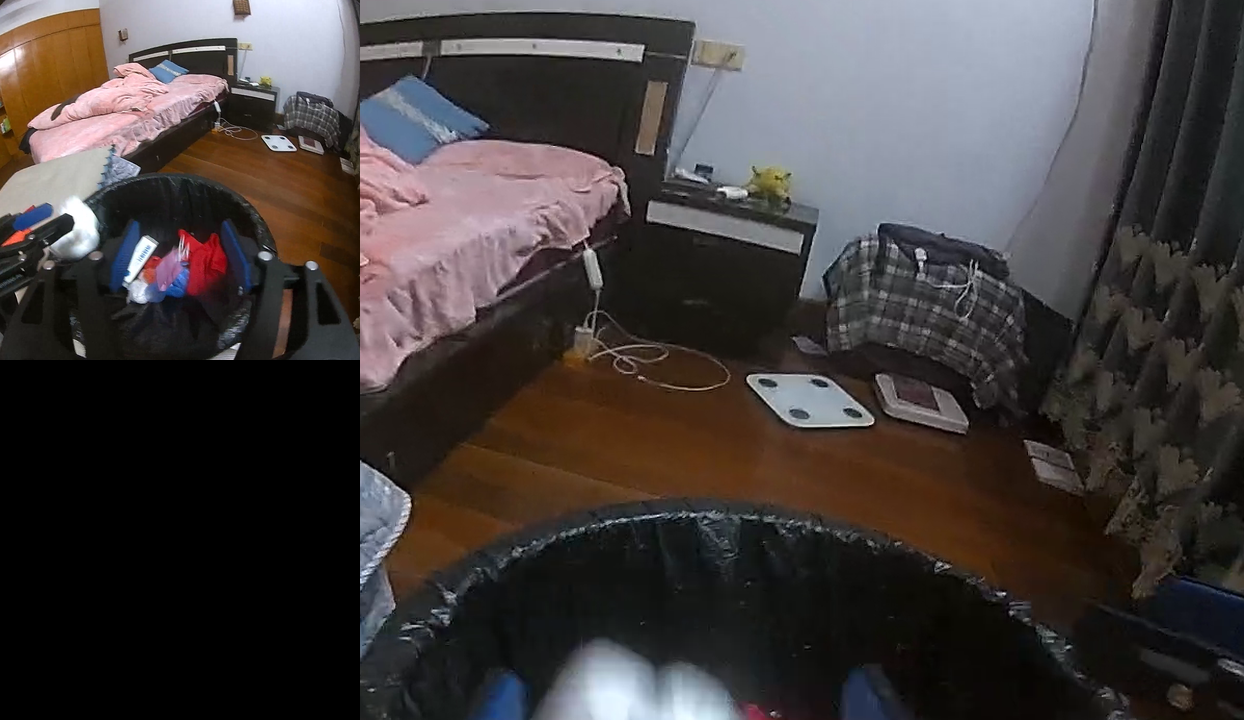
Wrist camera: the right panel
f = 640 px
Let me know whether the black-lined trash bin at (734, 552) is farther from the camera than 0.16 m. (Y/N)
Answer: Y
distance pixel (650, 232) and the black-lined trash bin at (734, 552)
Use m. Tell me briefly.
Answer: Measured in 3D, the distance from pixel (650, 232) to the black-lined trash bin at (734, 552) is 1.633 m.
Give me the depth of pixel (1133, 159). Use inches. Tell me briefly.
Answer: Measured from the camera, pixel (1133, 159) is 71.1 in away.
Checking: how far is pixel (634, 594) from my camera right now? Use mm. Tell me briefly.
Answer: Seen from the camera, pixel (634, 594) lies at a depth of 304 mm.
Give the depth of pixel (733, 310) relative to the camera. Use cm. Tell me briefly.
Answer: Pixel (733, 310) sits 190.0 cm from the camera.
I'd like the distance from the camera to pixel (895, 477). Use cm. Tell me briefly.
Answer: Along the camera's viewing axis, pixel (895, 477) is 154.3 cm out.
